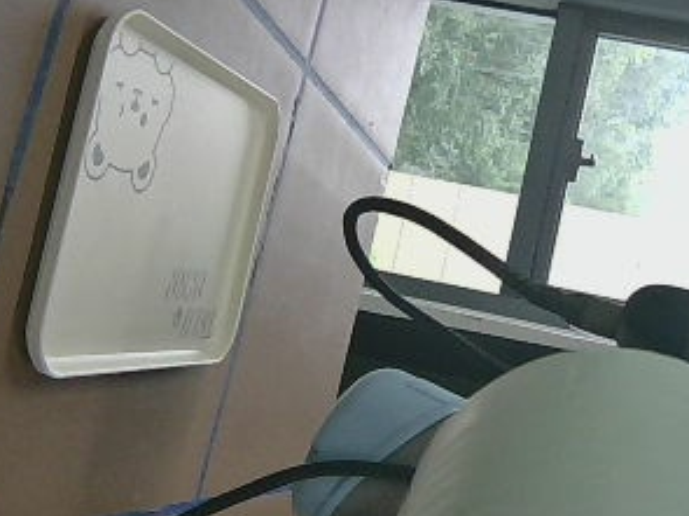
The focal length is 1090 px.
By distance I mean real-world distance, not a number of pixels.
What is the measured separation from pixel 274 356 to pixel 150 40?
44.4 cm

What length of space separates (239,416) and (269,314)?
0.099m

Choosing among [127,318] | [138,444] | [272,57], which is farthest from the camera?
[272,57]

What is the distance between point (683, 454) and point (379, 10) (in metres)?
1.083

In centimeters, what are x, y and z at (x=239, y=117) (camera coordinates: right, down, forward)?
(-8.1, -11.0, 86.6)

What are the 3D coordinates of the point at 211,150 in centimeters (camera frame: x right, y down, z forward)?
(-9.8, -8.0, 83.0)

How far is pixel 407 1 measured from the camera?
1300 millimetres

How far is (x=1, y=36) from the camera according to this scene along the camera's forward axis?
1.831 feet

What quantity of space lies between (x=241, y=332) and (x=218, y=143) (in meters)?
0.203

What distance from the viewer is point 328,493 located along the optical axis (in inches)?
17.19

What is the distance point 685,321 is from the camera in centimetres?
31.8

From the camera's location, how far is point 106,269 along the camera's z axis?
71.1cm

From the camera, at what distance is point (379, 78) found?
125.0cm

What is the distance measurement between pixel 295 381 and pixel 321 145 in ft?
0.835

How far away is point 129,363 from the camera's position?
2.479 feet

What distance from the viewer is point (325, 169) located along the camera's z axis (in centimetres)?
112.1

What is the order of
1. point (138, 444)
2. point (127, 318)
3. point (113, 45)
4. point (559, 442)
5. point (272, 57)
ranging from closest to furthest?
1. point (559, 442)
2. point (113, 45)
3. point (127, 318)
4. point (138, 444)
5. point (272, 57)

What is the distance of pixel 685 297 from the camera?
0.319m

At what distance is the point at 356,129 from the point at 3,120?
0.654 meters

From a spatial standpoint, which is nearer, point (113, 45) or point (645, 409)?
point (645, 409)

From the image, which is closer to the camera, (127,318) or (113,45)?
(113,45)

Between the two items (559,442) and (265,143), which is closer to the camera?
(559,442)

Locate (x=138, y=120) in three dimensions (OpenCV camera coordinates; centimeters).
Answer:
(-12.9, -8.8, 71.0)
